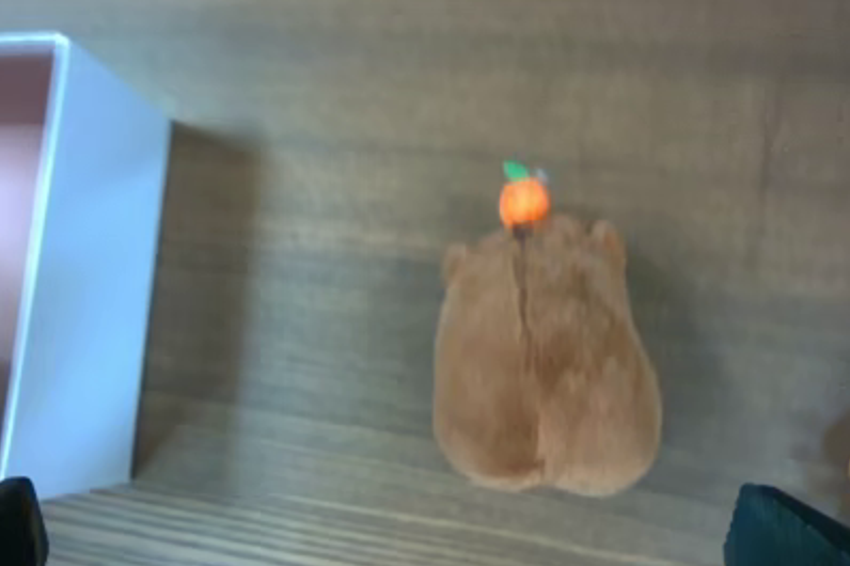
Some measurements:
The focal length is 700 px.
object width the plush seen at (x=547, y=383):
7.4 cm
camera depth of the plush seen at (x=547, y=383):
23.1 cm
